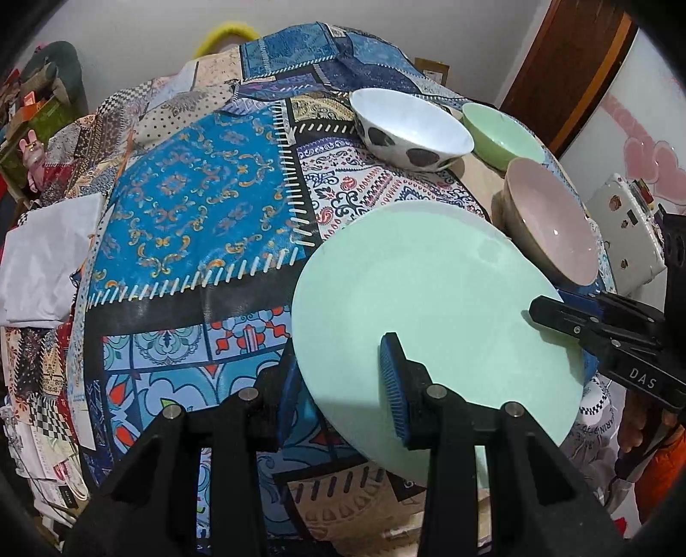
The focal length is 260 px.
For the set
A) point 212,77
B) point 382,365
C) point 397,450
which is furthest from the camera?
point 212,77

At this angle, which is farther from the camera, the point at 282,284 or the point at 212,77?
the point at 212,77

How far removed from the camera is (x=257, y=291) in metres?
0.18

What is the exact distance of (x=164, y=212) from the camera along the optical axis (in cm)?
20.0

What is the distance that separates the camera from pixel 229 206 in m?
0.21

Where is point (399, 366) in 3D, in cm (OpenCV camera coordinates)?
(2.2, 3.4, 9.6)

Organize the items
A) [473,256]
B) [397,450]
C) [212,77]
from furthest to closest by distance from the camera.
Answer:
[212,77] > [473,256] > [397,450]

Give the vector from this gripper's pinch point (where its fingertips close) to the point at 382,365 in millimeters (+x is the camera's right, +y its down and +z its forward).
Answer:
(18, 5, -17)

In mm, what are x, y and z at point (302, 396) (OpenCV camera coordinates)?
(-25, 73, 148)

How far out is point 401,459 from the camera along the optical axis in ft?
0.29

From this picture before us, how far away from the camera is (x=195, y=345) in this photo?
0.520 feet

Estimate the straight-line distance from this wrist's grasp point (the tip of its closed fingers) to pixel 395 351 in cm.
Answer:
3.3

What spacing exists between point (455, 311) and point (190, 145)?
0.32 metres

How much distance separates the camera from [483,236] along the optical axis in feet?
0.58

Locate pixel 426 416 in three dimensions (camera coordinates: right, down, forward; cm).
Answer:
(2.5, 4.3, 7.0)

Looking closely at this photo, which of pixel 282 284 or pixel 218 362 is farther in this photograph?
pixel 282 284

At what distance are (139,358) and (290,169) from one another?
0.21 metres

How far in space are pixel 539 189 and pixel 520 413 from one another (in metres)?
0.29

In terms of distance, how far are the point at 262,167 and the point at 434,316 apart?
21.1cm

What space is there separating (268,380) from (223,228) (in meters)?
0.16

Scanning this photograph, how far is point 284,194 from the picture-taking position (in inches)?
8.55

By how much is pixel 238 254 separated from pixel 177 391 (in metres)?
0.11

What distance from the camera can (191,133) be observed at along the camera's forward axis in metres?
0.24

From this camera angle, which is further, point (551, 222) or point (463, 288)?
point (551, 222)

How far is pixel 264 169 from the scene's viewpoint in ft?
0.78

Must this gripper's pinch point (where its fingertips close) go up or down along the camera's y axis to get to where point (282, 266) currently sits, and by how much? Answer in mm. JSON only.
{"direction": "up", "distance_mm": 42}

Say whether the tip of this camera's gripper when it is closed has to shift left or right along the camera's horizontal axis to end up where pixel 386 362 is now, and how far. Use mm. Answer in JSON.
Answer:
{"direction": "right", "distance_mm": 18}
